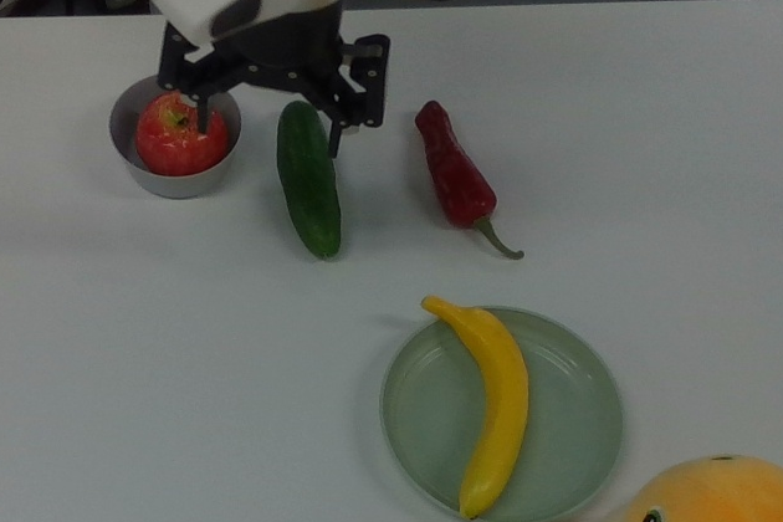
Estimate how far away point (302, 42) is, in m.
0.650
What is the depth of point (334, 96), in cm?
72.9
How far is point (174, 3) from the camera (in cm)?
58.3
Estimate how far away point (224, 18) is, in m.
0.590
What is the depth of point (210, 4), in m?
0.579
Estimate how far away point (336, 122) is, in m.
0.746
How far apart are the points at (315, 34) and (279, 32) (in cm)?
2.3
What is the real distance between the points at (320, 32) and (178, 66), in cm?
11.3
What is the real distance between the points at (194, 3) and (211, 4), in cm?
0.9
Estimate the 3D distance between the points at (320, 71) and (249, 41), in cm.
6.6
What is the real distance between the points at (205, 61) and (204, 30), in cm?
15.3
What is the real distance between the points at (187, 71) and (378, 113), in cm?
13.1
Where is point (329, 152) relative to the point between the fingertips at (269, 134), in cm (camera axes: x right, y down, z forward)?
4.3, 1.5, -1.0
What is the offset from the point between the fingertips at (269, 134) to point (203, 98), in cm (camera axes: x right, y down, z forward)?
-4.3, -1.3, -4.5
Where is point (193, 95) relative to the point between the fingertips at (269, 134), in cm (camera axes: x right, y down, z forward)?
-4.9, -1.4, -4.7
